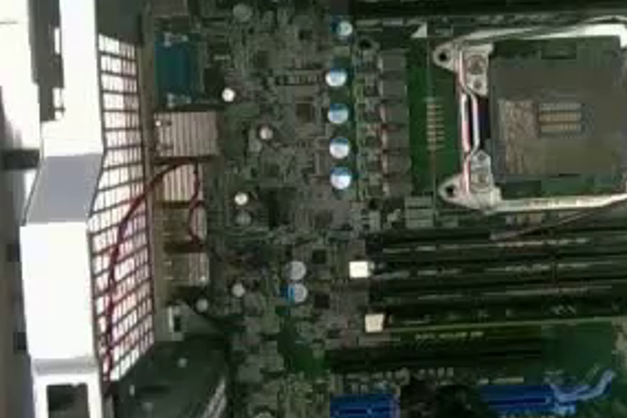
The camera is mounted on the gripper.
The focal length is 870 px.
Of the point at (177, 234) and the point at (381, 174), the point at (177, 234) is higher.
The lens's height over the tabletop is 15 inches.
